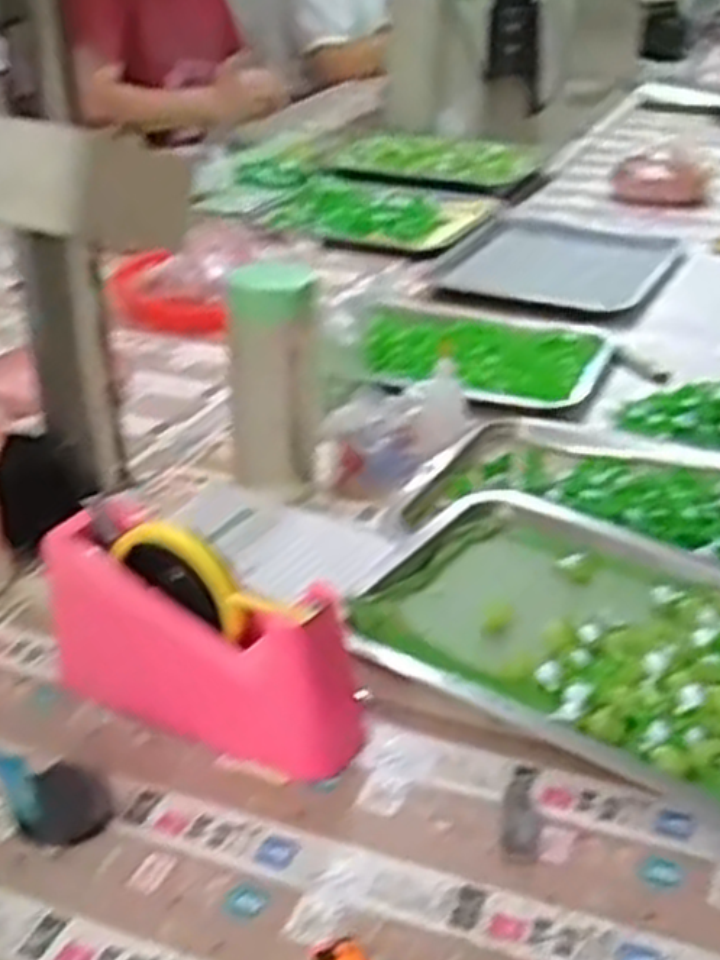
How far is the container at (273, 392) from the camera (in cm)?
90.6
